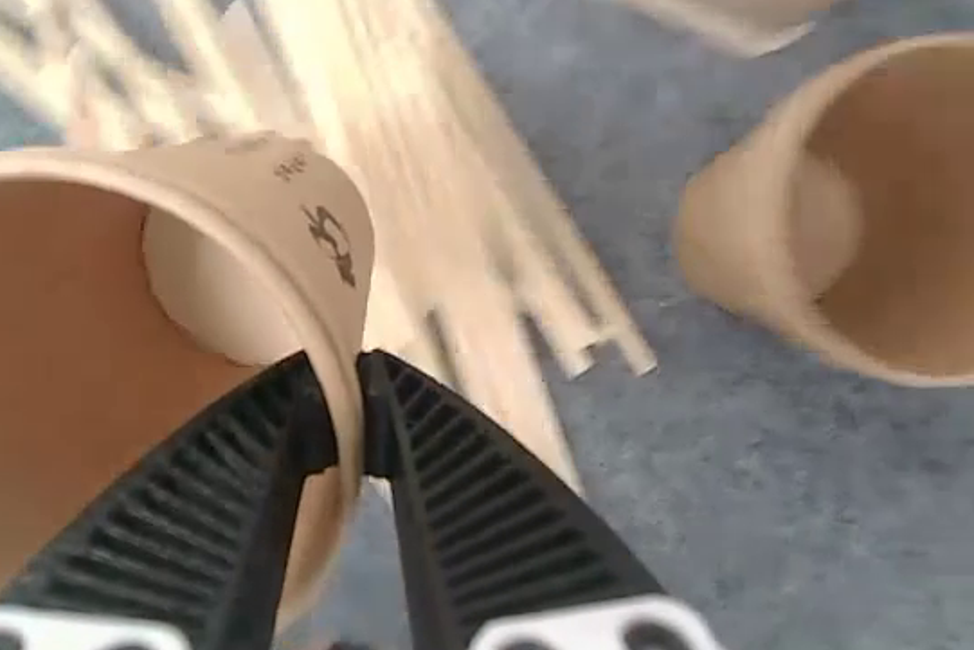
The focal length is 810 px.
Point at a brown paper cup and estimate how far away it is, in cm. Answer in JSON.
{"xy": [827, 229], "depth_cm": 26.6}
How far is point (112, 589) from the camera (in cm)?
8.0
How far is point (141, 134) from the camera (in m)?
0.272
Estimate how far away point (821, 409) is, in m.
0.269
